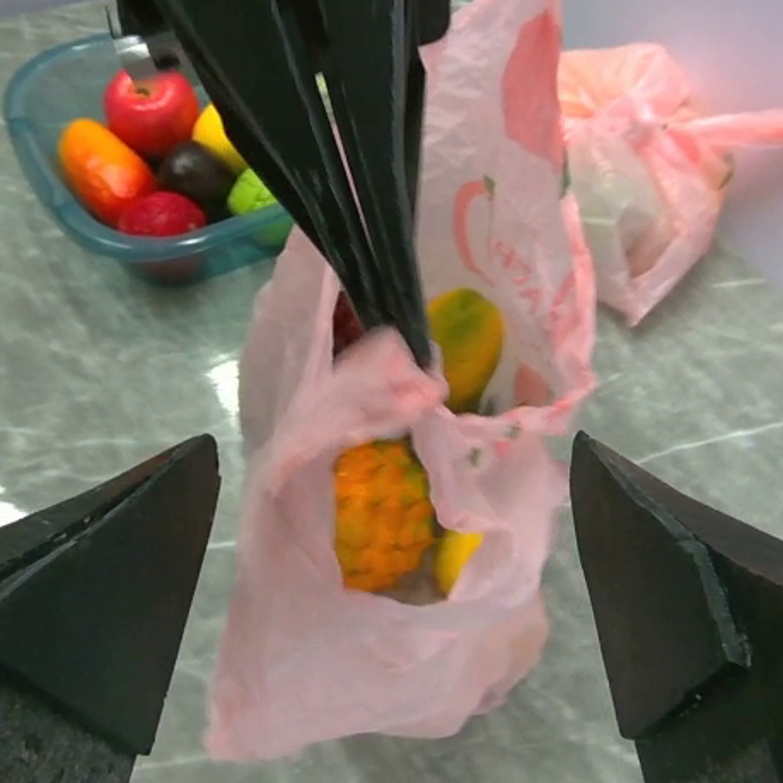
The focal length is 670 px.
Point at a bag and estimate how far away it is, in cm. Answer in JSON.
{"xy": [649, 161], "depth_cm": 56.1}
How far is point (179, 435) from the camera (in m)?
0.488
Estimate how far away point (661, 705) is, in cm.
9.4
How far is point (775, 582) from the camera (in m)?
0.071
